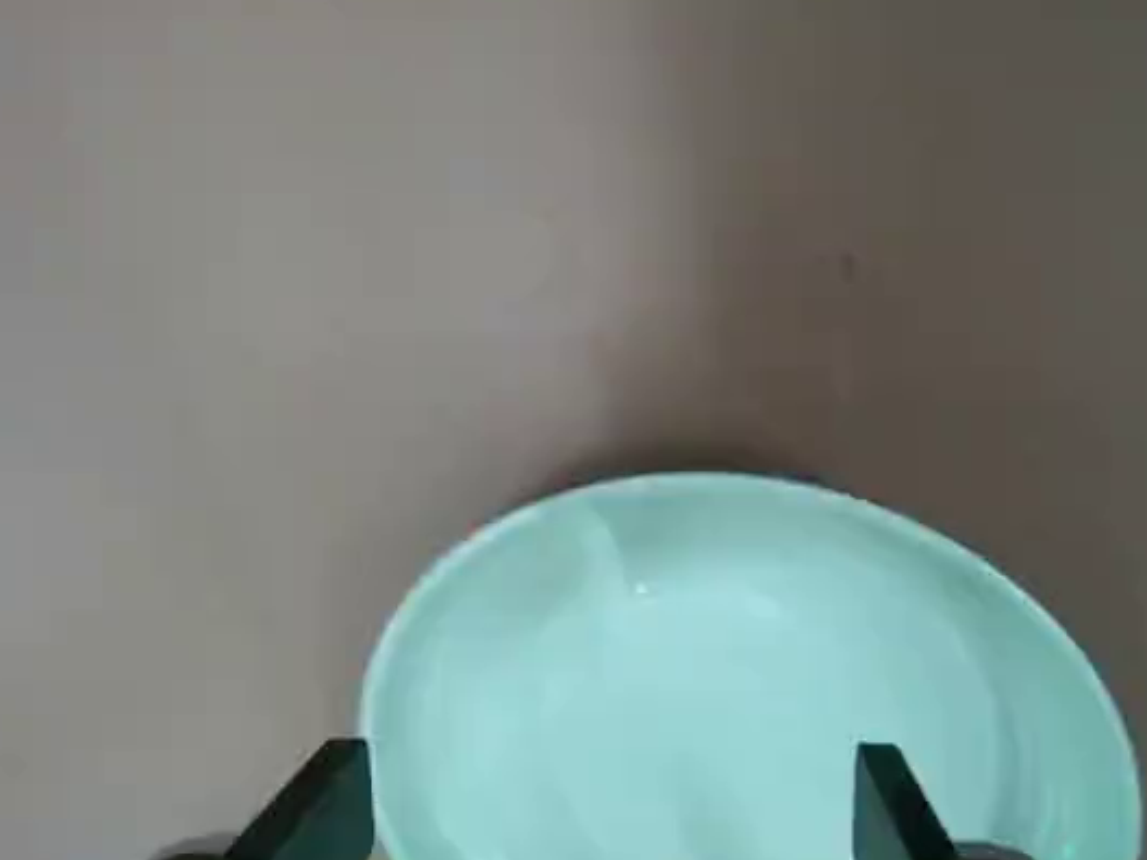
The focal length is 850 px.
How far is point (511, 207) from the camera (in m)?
0.19
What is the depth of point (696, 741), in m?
0.24
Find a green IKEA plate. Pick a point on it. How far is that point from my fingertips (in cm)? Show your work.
Where the fingertips would meet: at (617, 756), depth ≈ 15.6 cm
Green IKEA plate: at (626, 693), depth ≈ 23.5 cm
Forward = object depth − fingertip depth = 23.5 − 15.6 = 7.9 cm
Right of the fingertips ≈ -0.2 cm
Down from the fingertips ≈ 0.8 cm
Total distance = √(forward² + right² + down²) = √(7.9² + (-0.2)² + 0.8²) = 7.9 cm
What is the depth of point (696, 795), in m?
0.24
